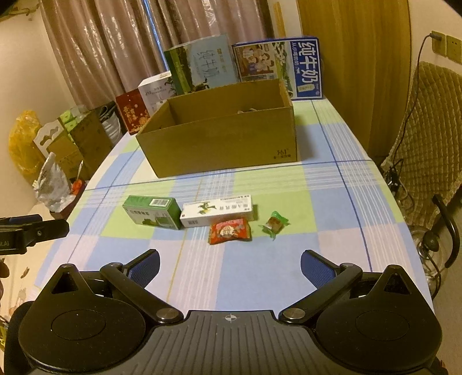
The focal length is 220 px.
Name the wider object in real life: the red snack packet at column 231, row 229 or the cardboard box at column 198, row 132. -> the cardboard box
in the picture, is the red snack packet at column 231, row 229 down or up relative to the cardboard box at column 198, row 132? -> down
